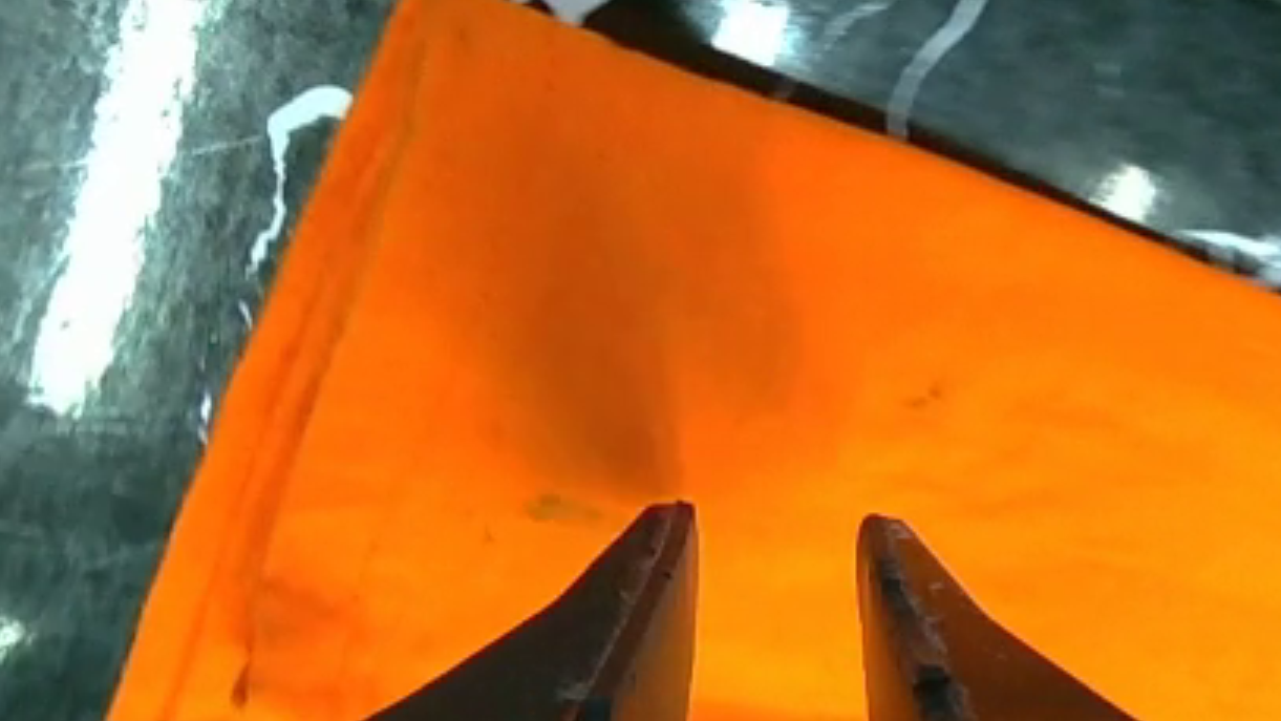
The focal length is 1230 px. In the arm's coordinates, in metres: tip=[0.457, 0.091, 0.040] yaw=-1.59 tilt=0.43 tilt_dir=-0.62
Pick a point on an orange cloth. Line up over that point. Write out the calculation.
Orange cloth: at (593, 281)
Where the gripper would land: (741, 454)
Gap right in the image ≈ -0.019 m
Gap up in the image ≈ 0.028 m
Image right, in the arm's axes = (cos(yaw), sin(yaw)) = (cos(-1.59), sin(-1.59)) = (-0.019, -1.000)
Image up, in the arm's axes = (-sin(yaw), cos(yaw)) = (1.000, -0.019)
Move = gap right × image right + gap up × image up = -0.019 × (-0.019, -1.000) + 0.028 × (1.000, -0.019) = (0.028, 0.018) m
New position = tip + move = (0.457, 0.091) + (0.028, 0.018) = (0.485, 0.109) m
Length of the move = √(0.028² + 0.018²) = 0.033 m
Already lined up (within 0.02 m)? 0.033 ≥ 0.02, so no
